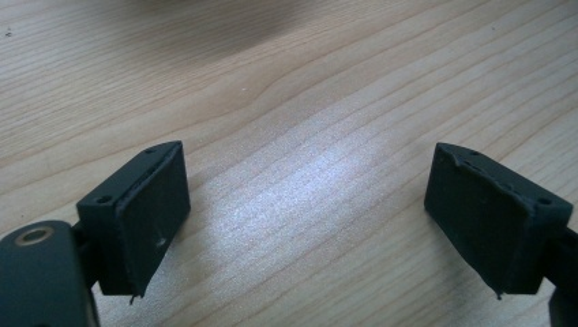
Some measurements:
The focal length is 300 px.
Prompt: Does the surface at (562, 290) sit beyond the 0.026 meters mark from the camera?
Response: Yes.

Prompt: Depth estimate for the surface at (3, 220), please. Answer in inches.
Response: Looks like 3.9 inches.

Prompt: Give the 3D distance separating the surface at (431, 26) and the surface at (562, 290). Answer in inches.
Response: It comes to 4.8 inches.

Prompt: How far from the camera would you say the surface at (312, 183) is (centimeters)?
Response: Looks like 10.6 centimeters.

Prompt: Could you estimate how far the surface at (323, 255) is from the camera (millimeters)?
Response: 96 millimeters from the camera.

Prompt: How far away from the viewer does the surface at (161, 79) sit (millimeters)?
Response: 124 millimeters from the camera.

